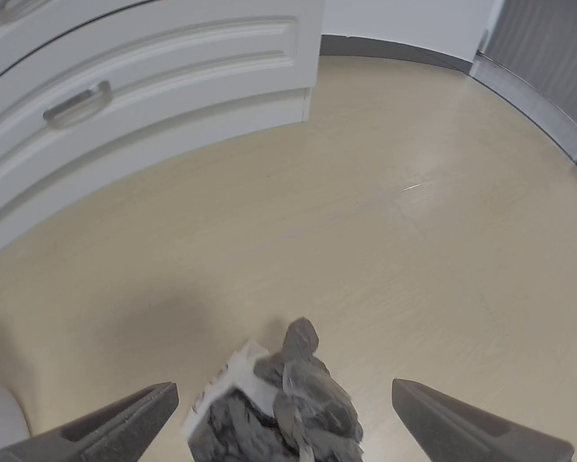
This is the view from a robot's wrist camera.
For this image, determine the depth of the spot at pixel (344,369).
21.2 cm

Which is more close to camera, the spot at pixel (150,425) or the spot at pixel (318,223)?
the spot at pixel (150,425)

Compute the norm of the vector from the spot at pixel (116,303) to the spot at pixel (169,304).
7.7 cm

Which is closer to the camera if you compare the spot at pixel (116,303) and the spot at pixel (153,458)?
the spot at pixel (153,458)

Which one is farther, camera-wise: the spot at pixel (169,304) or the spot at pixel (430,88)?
the spot at pixel (430,88)

